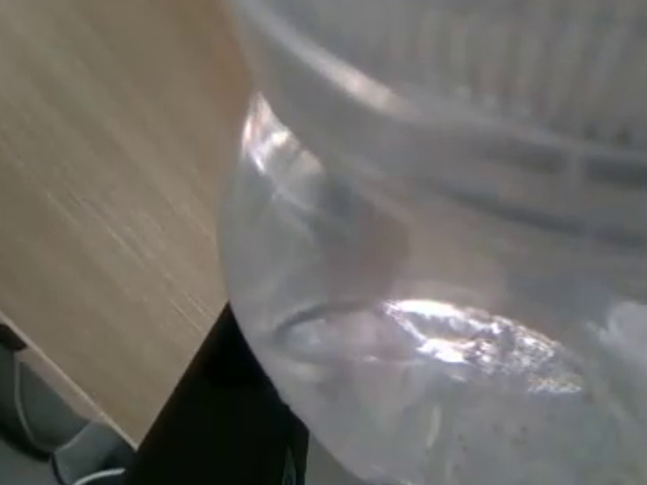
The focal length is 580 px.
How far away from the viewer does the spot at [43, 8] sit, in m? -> 0.423 metres
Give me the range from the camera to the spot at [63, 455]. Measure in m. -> 1.027 metres
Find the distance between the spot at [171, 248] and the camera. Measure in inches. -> 16.9 inches
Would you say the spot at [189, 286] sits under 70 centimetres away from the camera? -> Yes
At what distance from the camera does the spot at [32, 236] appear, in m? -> 0.390 metres
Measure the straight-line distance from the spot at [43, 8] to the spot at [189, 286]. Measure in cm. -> 21.2 centimetres
